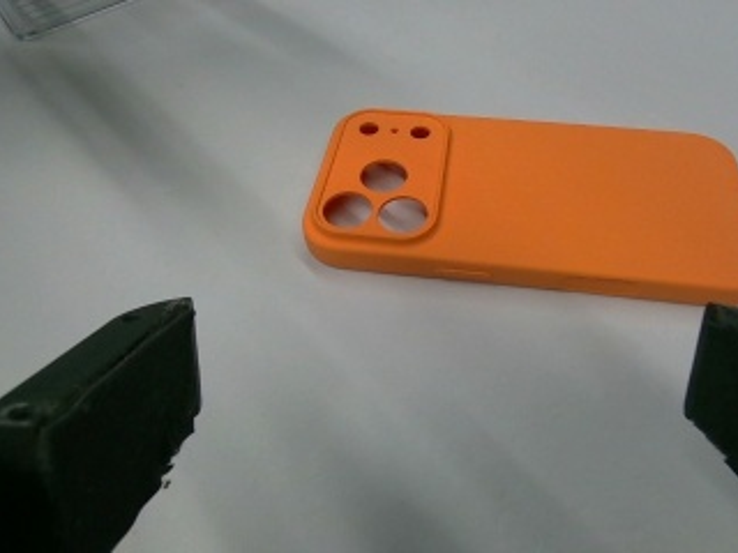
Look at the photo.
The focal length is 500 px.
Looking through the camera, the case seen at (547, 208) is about 16.9 centimetres away.
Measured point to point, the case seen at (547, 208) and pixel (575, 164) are 2.5 centimetres apart.
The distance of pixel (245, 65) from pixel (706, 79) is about 22.2 centimetres.
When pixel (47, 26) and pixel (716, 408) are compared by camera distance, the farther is pixel (47, 26).
